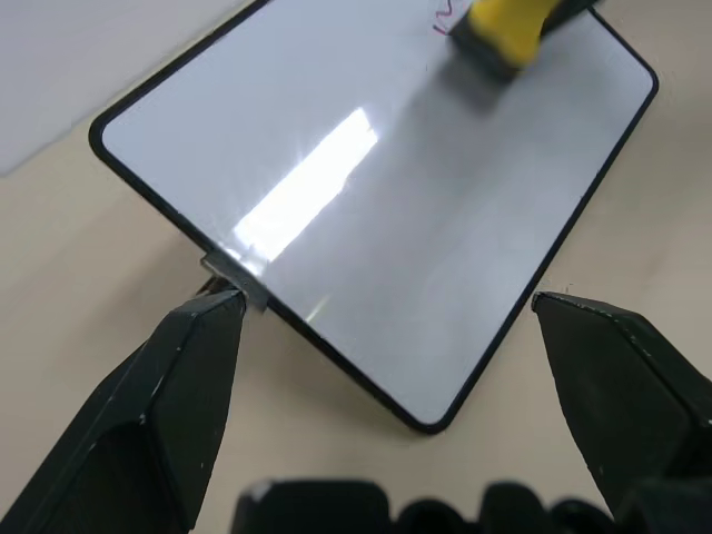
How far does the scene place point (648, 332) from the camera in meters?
0.073

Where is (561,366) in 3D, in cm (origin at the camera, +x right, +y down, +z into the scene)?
(4.3, 2.1, 9.2)

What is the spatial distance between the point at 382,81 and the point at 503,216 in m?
0.082

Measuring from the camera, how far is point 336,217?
0.174 m

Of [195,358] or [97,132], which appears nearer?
[195,358]

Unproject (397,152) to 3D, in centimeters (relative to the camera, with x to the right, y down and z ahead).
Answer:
(1.8, -5.0, 18.8)

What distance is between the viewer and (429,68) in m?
0.199

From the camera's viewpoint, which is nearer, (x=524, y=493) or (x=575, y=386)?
(x=524, y=493)

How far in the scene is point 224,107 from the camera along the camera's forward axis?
0.163 meters

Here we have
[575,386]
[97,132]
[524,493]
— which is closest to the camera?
[524,493]

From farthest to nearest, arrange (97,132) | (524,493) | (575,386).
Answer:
1. (97,132)
2. (575,386)
3. (524,493)

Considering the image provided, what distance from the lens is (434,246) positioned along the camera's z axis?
0.619ft

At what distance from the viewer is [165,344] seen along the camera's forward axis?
2.71 inches

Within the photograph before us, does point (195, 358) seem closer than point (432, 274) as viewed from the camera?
Yes

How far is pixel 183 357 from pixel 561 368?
75 mm

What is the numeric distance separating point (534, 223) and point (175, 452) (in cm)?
19.2

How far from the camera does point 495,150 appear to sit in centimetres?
20.7

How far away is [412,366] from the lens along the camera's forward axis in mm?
177

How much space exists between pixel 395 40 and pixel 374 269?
104 mm

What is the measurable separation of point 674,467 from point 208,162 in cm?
15.3

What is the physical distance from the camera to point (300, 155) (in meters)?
0.172

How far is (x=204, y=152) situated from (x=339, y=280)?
0.225ft

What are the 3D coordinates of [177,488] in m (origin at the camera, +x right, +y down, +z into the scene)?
(-0.026, 0.033, 0.064)
